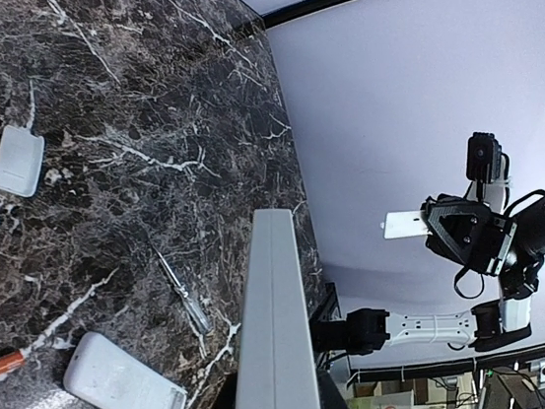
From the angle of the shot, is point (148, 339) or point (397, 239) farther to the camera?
point (397, 239)

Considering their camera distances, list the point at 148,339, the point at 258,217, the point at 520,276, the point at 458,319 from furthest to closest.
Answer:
the point at 458,319 > the point at 520,276 > the point at 148,339 > the point at 258,217

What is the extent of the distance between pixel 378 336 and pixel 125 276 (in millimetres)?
482

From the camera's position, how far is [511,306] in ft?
1.43

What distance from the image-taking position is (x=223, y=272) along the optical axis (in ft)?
1.40

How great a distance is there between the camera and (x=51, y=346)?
197 mm

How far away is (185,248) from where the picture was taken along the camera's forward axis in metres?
0.37

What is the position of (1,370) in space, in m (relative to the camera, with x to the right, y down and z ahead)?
(-0.175, 0.106, 0.150)

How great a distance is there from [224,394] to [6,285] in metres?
0.20

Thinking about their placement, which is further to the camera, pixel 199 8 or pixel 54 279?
pixel 199 8

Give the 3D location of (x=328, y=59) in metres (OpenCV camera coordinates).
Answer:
(0.144, -0.371, 0.805)

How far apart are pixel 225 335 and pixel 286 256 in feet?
1.03

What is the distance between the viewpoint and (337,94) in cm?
81.0

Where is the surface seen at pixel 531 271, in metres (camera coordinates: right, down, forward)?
(0.339, 0.087, 0.346)

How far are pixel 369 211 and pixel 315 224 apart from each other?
0.469 feet

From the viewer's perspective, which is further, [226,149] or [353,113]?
[353,113]

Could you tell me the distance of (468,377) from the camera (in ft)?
2.40

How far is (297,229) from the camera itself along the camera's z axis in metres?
0.70

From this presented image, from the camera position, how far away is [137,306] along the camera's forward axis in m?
0.29

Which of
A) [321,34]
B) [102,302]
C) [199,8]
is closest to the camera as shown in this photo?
[102,302]

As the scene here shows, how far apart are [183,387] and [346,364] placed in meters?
0.65

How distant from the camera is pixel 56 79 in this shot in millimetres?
238

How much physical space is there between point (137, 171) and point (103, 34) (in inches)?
6.07
